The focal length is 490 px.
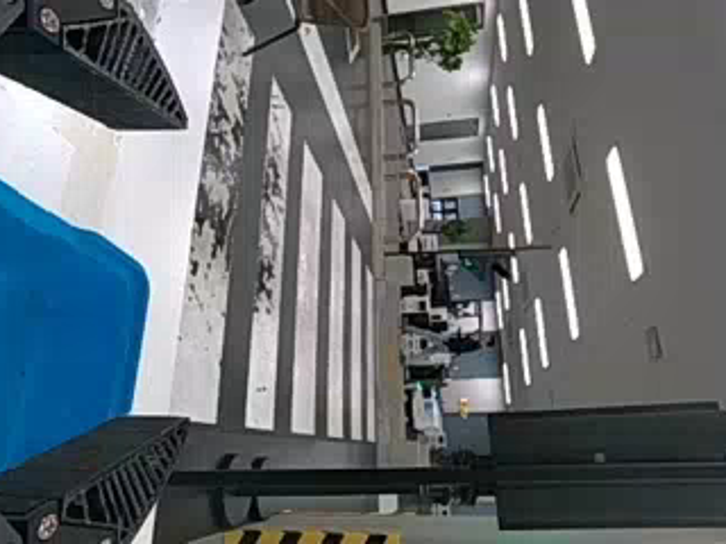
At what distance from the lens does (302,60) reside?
4005mm

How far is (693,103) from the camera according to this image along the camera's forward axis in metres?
3.099

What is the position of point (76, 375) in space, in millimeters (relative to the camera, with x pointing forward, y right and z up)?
(370, -216, -78)

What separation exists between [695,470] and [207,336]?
183.0cm

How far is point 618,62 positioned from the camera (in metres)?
4.136

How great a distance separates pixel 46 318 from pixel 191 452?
1796mm

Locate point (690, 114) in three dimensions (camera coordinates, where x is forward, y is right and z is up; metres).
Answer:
(3.123, 2.113, 1.018)

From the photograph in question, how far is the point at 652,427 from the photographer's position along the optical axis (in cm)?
146.1

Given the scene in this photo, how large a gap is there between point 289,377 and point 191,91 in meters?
2.706

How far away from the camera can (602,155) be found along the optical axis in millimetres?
4548

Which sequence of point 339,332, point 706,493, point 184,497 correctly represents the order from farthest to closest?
point 339,332 > point 184,497 > point 706,493

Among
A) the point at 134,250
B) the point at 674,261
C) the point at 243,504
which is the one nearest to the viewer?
the point at 134,250

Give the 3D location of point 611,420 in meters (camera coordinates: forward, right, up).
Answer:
(1.496, 0.762, -0.456)

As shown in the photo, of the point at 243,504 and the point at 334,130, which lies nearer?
the point at 243,504

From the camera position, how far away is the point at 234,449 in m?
2.352

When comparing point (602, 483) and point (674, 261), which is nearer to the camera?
point (602, 483)

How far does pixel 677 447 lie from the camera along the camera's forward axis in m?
1.407

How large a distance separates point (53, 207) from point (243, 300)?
2.216 metres

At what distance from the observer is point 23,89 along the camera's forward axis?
0.388m

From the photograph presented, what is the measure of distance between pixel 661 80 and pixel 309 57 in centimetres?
273.6

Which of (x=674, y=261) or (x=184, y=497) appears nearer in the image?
(x=184, y=497)

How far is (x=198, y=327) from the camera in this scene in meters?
2.111

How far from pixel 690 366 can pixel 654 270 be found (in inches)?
30.48
